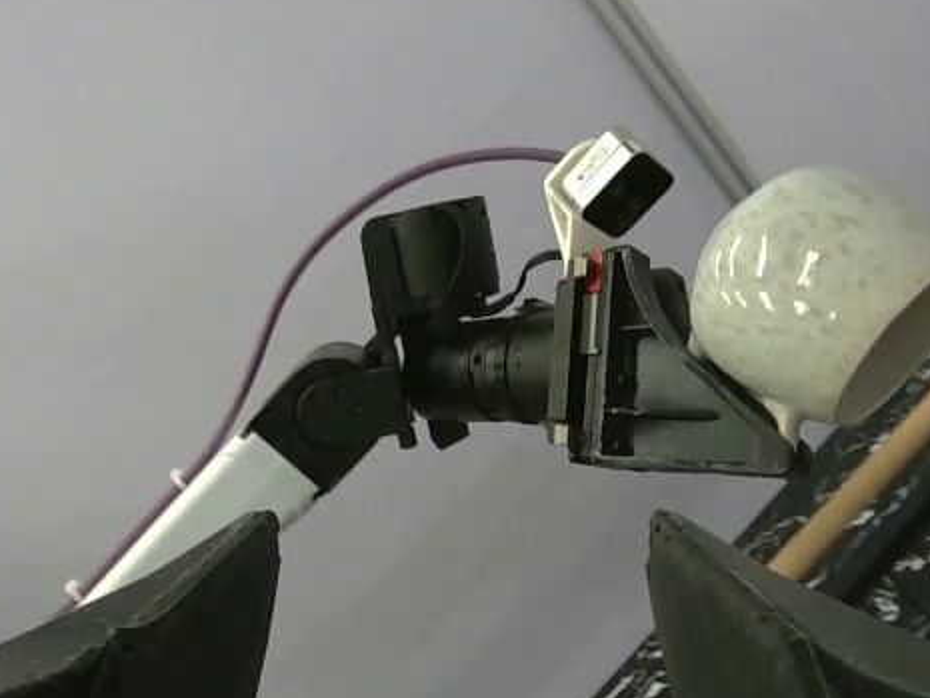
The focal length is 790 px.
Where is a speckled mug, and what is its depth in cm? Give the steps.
Pixel: (829, 289)
Edges: (734, 211), (908, 373)
Span in pixels = sqrt((908 - 734)**2 + (373 - 211)**2) = 238 px
Real span ~ 9.3 cm
Depth = focal length * real span / span in pixels = 790 * 9.3 / 238 = 30.9 cm
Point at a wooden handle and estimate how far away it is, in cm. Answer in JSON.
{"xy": [807, 549], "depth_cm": 49.0}
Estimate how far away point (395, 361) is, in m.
0.41
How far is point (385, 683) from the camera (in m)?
0.85
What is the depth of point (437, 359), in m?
0.41
